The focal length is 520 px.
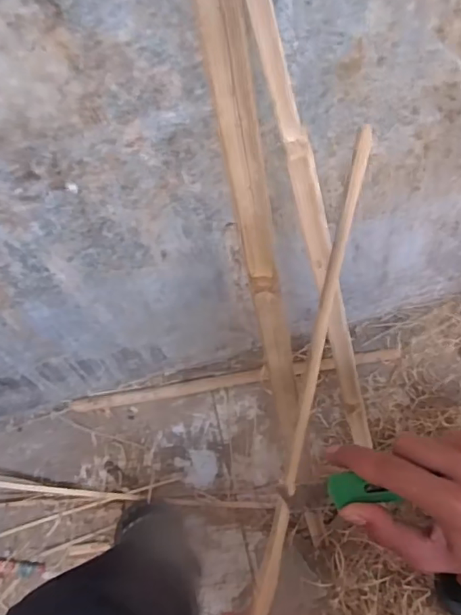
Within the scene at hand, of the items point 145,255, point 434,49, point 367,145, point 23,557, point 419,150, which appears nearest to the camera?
point 367,145

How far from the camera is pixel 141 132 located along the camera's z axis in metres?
0.684

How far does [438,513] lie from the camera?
273 millimetres

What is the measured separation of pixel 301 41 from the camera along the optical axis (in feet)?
2.024

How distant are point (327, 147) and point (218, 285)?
312 mm

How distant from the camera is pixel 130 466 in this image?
103.3cm

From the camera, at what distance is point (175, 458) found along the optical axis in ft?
3.372

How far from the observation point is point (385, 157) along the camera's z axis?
29.67 inches

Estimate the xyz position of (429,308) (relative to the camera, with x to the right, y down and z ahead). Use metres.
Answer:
(0.437, 0.004, 1.090)

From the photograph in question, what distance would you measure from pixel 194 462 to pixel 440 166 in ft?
2.272

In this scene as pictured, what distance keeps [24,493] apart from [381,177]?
870 mm

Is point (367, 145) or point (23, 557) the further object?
point (23, 557)

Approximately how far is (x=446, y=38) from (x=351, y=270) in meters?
0.409

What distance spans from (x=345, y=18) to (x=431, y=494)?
53.1 centimetres

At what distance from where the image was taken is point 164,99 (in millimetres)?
652

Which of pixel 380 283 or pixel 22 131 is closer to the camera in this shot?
pixel 22 131

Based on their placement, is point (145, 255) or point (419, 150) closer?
point (419, 150)

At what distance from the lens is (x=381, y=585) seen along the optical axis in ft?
2.647

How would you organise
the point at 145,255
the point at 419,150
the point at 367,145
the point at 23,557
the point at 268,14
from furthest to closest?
the point at 23,557 > the point at 145,255 > the point at 419,150 > the point at 268,14 > the point at 367,145

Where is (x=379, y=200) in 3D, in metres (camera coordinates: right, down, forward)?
(0.238, -0.164, 0.818)

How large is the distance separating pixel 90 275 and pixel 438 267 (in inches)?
25.50

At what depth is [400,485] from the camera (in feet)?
0.957

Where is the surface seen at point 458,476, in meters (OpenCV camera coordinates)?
(0.134, 0.099, 0.277)
